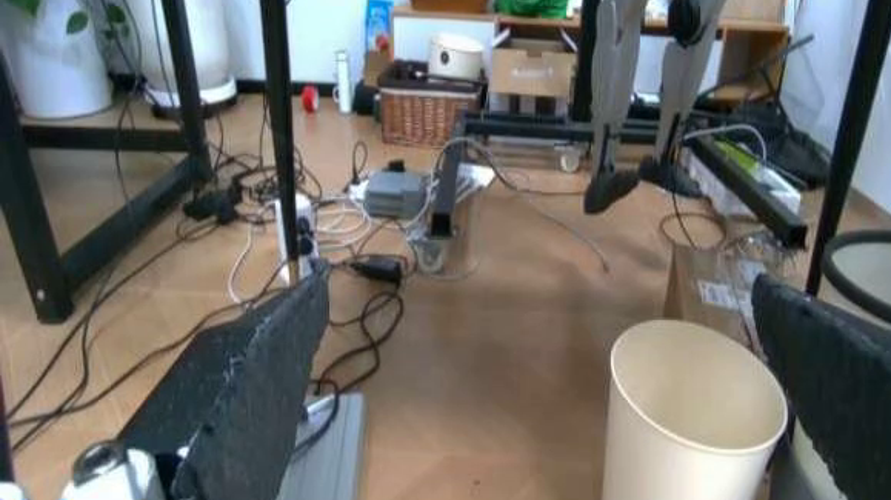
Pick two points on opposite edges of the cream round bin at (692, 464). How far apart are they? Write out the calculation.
Actual span: about 19.8 cm
Endpoints: (604, 459), (764, 469)
Span in the image = sqrt((764 - 604)^2 + (469 - 459)^2) = 160 px
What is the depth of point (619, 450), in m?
0.665
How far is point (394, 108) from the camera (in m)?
2.116
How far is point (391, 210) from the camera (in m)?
1.619
